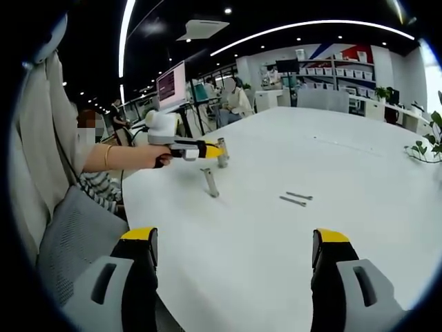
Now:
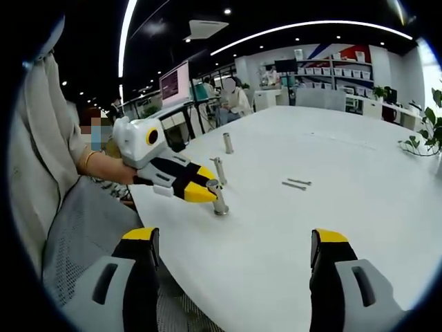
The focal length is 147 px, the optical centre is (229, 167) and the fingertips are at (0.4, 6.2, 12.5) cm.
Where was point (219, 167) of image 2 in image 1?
[209, 178]
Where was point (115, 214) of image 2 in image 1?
[105, 225]
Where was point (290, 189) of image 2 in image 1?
[288, 205]
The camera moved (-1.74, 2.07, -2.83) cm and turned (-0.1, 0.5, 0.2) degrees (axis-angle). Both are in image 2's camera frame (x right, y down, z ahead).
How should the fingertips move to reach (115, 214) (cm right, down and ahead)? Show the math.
Same point in image 1: (105, 225)
Lens distortion: too large to triangulate
Depth by eye ≈ 22.9 cm
Right of the camera ≈ -24.2 cm
Down from the camera ≈ 10.0 cm
Offset = (right, down, depth) - fingertips = (-24.2, 10.0, 22.9) - (0.4, 6.2, 12.5) = (-24.6, 3.8, 10.4) cm
Is that point where the fingertips would close? no
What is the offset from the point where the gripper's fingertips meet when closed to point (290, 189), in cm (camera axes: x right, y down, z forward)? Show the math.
Same point in image 1: (288, 205)
Lens distortion: too large to triangulate
Depth by eye ≈ 26.7 cm
Right of the camera ≈ 11.8 cm
Down from the camera ≈ 4.3 cm
Offset = (right, down, depth) - fingertips = (11.8, 4.3, 26.7) - (0.4, 6.2, 12.5) = (11.4, -1.9, 14.2) cm
Is that point where the fingertips would close? no
